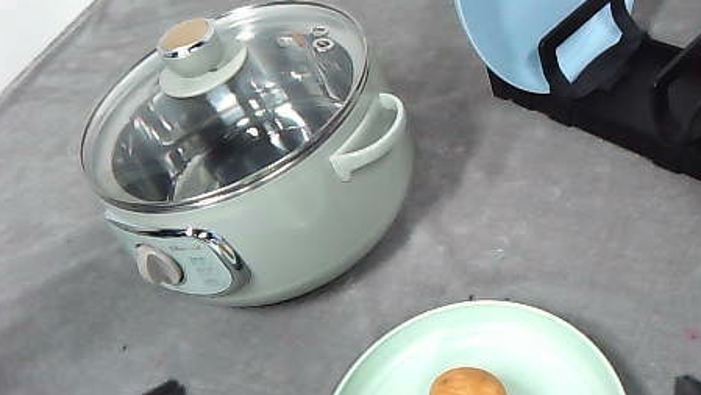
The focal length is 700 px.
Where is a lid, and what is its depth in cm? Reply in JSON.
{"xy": [175, 120], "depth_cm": 61.6}
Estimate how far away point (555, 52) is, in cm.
60.6
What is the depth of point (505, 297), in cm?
53.0
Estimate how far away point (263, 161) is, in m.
0.609
